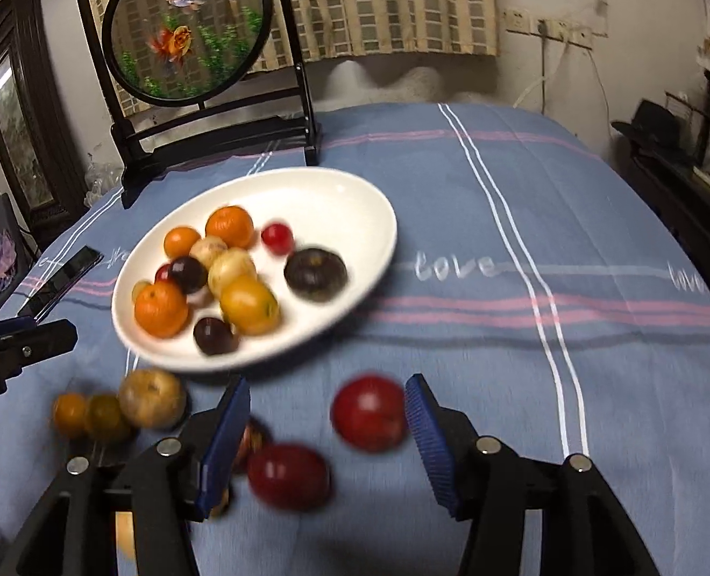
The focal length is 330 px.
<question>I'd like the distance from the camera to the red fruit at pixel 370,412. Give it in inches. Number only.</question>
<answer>5.7</answer>
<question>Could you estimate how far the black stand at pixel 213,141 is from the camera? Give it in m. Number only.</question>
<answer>0.471</answer>
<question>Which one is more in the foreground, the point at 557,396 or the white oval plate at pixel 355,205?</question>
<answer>point at 557,396</answer>
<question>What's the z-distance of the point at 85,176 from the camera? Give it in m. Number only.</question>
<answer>1.148</answer>
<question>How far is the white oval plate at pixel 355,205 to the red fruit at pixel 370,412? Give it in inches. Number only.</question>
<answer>7.9</answer>
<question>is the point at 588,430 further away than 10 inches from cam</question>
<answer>no</answer>
